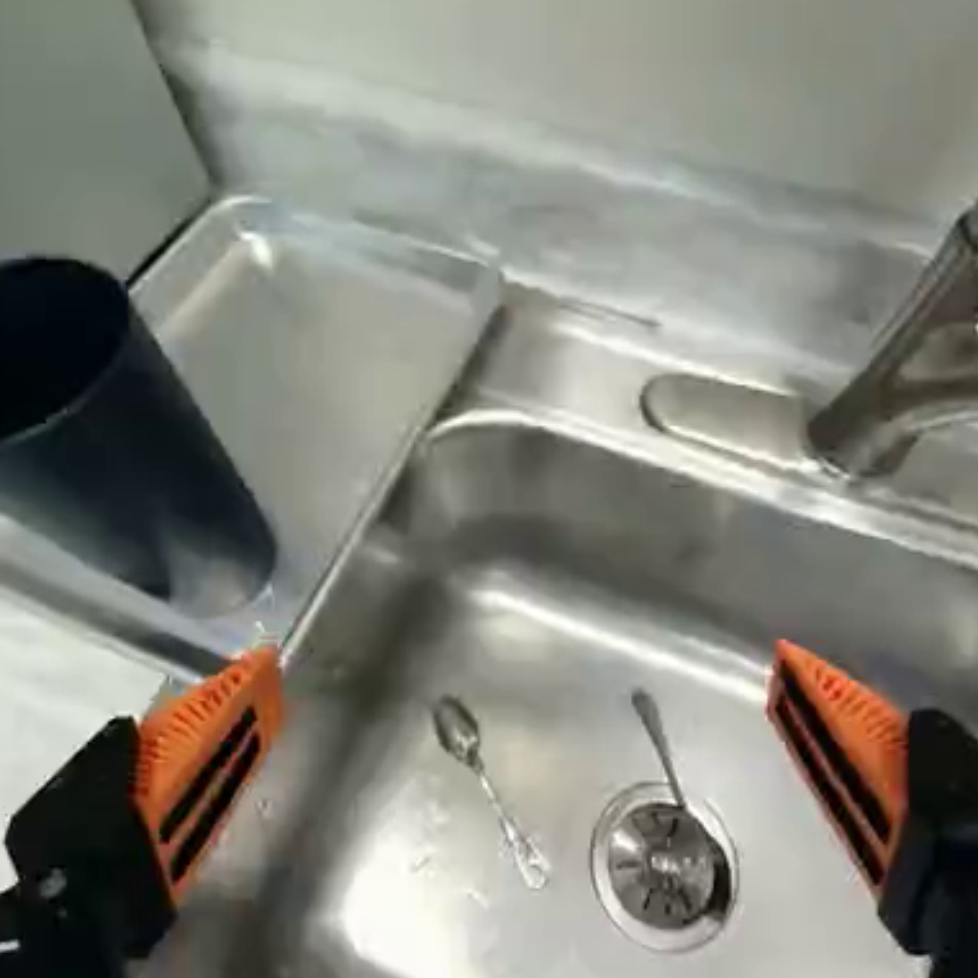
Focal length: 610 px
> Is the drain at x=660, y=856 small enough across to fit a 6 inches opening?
yes
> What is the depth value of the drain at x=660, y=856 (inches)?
18.7 inches
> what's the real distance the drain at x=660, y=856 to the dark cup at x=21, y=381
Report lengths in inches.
19.6 inches
